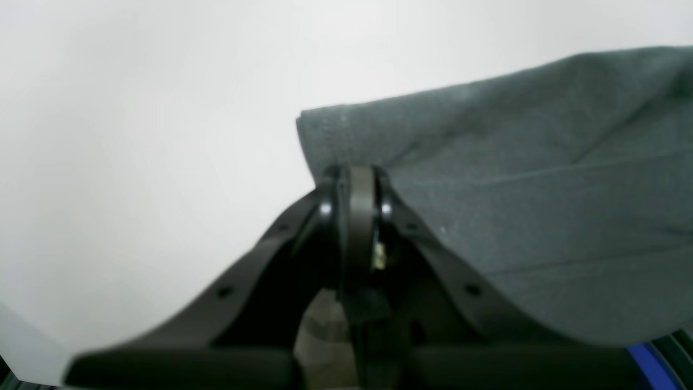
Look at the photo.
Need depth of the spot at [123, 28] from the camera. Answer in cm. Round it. Approximately 11 centimeters.
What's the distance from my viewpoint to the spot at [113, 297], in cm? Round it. Approximately 17 centimeters.
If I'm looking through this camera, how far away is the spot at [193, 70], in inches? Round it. Approximately 4 inches.
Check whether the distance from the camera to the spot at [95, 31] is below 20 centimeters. Yep.
